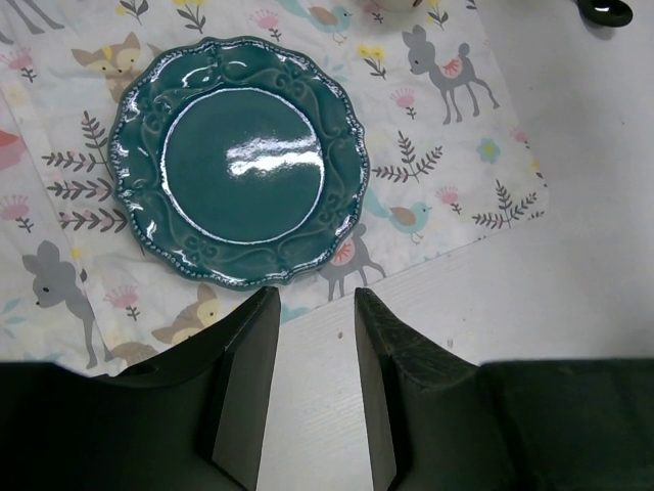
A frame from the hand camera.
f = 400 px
Query: What's the remaining forward stroke to the teal plate @ (239,158)? (Unit: inches) Tell me briefly.
Result: I'd say 7.3 inches.
Query: Does the teal plate @ (239,158) lie left or right of the jaws? Tell me briefly.
Result: From what I can see, left.
